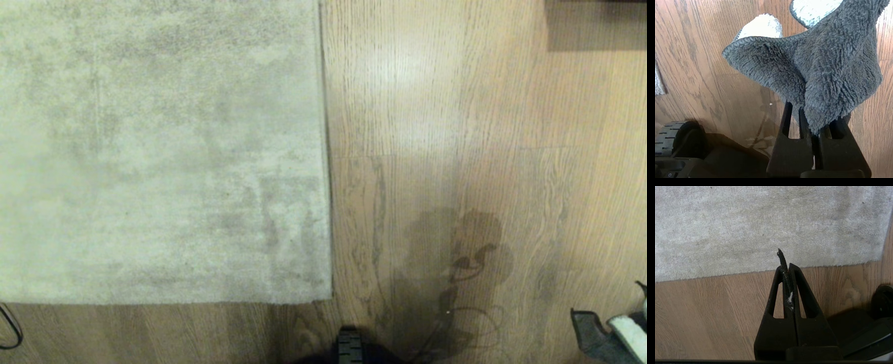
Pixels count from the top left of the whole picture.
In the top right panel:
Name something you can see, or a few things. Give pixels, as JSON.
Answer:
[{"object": "grey cloth", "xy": [821, 62]}]

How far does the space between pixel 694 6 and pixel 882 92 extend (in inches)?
19.95

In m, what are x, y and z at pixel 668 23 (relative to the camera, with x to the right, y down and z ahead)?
(-0.245, -0.152, 0.453)

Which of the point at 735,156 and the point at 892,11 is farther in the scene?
the point at 735,156

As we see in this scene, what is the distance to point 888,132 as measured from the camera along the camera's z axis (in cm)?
51.0

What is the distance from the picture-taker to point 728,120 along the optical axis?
0.547m

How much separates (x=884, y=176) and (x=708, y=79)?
635 millimetres

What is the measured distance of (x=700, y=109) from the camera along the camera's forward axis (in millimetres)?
542

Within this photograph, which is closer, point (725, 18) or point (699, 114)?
point (725, 18)

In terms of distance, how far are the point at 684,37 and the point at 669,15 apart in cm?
5.4

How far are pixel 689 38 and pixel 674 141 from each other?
24.7 cm

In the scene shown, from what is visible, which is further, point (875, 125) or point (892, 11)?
point (875, 125)

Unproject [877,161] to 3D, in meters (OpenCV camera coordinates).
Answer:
(0.333, 0.233, 0.555)

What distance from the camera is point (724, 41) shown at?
0.453m

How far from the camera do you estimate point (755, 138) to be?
1.849 feet

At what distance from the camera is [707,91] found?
1.691 feet

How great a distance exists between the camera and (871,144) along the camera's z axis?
0.531 m

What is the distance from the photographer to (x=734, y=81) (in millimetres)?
493
